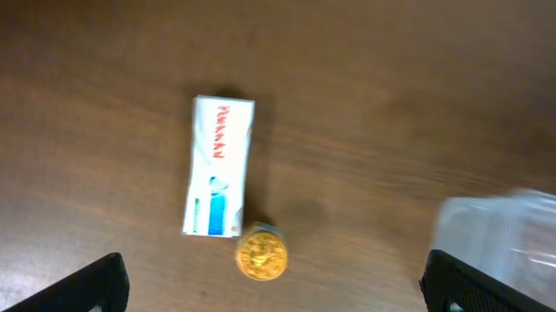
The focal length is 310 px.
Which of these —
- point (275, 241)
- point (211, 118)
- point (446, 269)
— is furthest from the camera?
point (211, 118)

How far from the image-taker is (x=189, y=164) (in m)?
0.294

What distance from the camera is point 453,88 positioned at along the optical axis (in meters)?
0.321

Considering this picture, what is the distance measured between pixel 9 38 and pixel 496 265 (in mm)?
529

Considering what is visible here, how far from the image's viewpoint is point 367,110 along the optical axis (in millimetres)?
312

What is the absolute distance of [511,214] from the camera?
315 millimetres

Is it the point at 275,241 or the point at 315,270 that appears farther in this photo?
the point at 315,270

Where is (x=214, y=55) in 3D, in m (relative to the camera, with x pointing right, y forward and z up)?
(-0.063, 0.304, 0.100)

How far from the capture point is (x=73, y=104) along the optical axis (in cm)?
29.0

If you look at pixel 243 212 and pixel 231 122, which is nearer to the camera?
pixel 231 122

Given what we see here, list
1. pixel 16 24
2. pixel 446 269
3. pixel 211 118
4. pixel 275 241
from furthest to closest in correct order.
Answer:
pixel 16 24 > pixel 211 118 > pixel 275 241 > pixel 446 269

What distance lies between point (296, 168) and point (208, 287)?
0.141 m

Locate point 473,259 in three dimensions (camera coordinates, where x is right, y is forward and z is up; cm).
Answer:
(20.0, 30.9, -10.6)

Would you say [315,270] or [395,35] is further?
[395,35]

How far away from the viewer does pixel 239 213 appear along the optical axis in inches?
10.53

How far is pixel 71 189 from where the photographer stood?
0.284 meters

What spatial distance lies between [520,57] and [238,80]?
0.305m

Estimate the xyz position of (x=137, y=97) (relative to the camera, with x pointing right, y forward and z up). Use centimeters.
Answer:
(-13.5, 29.5, 5.6)

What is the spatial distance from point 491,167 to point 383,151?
11.8 cm

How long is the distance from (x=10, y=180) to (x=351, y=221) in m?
0.323

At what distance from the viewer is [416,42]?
1.054 ft

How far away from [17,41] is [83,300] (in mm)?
328

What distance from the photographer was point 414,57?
1.049ft
